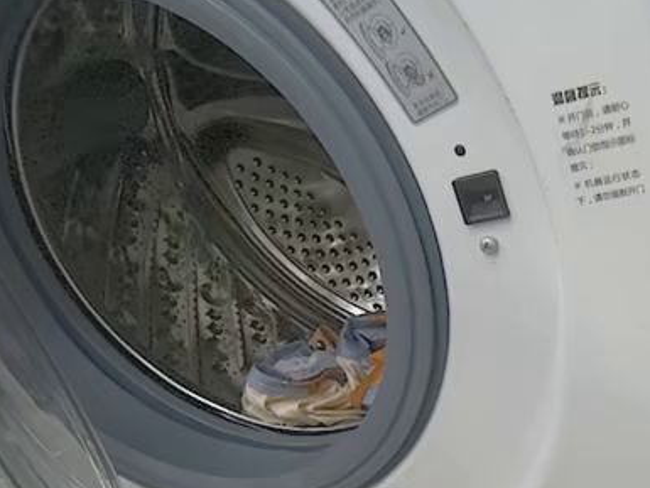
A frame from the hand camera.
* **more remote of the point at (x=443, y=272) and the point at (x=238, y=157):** the point at (x=238, y=157)
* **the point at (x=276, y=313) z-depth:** 0.790 m
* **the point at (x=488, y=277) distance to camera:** 0.383 m
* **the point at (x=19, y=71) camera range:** 0.549 m
